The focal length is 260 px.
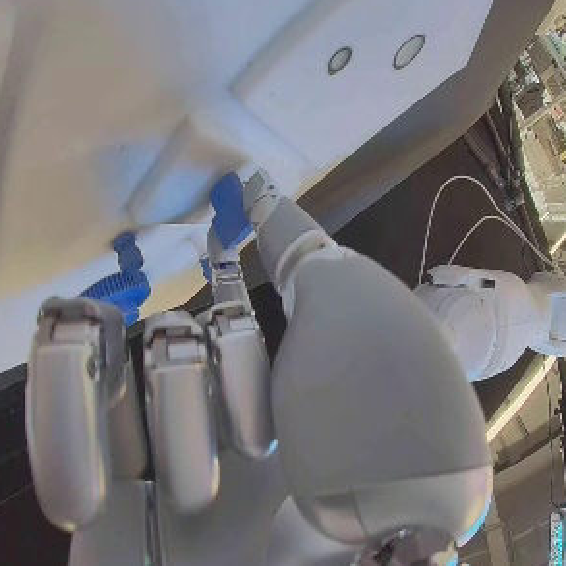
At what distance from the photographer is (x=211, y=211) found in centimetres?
15.2

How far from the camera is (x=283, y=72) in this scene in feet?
0.290

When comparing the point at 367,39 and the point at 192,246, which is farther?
the point at 192,246

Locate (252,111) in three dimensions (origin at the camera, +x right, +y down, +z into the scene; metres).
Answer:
(-0.013, -0.057, 0.099)

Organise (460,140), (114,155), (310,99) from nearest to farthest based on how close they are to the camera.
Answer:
(114,155) → (310,99) → (460,140)

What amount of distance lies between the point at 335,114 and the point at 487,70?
26.6 centimetres

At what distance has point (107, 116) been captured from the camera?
6.7 centimetres

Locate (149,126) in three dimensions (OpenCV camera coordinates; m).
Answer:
(-0.049, -0.046, 0.082)

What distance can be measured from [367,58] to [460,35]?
0.303 feet

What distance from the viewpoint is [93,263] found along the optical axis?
0.125 metres

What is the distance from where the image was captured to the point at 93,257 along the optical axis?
121 millimetres

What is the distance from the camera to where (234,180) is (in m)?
0.126

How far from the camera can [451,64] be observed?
0.500 feet

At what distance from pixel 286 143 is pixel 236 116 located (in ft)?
0.147

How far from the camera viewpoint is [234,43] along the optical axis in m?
0.074

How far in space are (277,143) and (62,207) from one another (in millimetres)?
110

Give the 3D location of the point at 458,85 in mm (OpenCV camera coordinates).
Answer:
(193, -176, 217)

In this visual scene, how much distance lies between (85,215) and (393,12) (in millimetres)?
149

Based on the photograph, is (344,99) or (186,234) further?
(186,234)

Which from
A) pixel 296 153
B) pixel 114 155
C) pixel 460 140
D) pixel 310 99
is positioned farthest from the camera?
pixel 460 140

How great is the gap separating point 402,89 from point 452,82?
112 mm

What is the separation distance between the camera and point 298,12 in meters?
0.074

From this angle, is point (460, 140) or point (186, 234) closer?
point (186, 234)
